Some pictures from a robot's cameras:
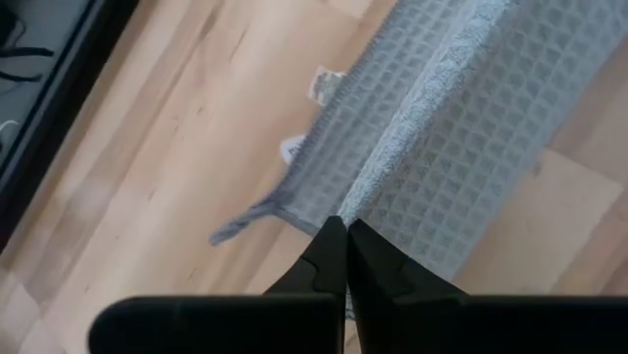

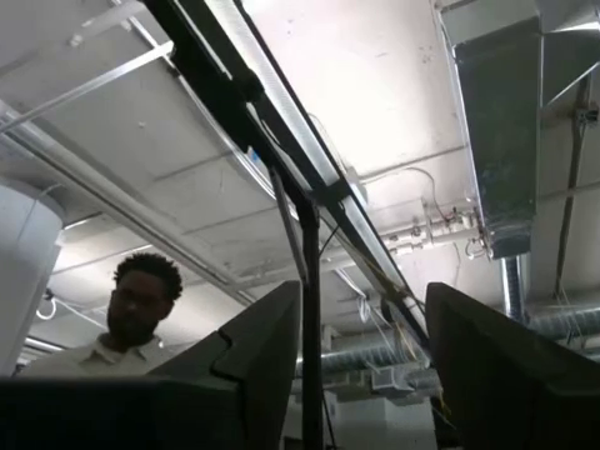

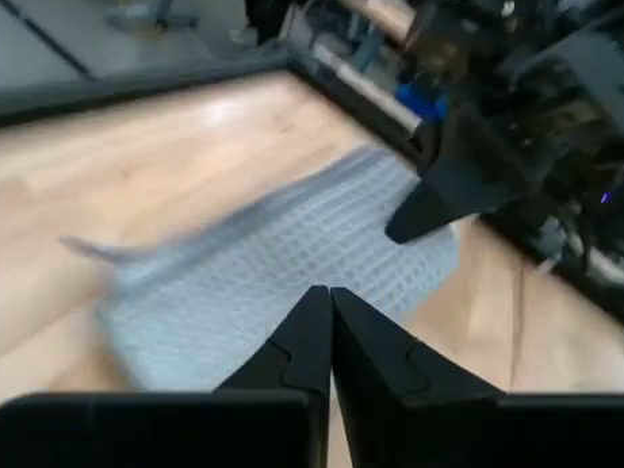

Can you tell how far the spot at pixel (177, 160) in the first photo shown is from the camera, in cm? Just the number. 19.0
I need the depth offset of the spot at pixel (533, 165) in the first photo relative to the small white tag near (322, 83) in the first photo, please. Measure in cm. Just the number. -3.3
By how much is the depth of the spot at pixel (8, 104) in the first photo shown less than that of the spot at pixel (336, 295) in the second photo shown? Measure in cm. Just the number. 403.8
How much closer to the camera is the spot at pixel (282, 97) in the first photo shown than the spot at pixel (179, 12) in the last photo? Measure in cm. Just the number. 244.0
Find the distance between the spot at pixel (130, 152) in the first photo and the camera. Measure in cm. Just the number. 20.3
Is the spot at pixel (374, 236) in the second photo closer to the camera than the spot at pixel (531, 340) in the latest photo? no
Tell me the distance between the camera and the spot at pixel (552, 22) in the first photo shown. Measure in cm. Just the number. 13.1
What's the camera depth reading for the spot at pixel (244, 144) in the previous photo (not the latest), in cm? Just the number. 92.5
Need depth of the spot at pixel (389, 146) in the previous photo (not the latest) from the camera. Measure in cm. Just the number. 269.6
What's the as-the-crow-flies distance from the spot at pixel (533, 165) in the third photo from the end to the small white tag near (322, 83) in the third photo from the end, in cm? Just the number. 10.3
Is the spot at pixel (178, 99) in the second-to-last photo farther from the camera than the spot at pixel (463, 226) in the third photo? yes
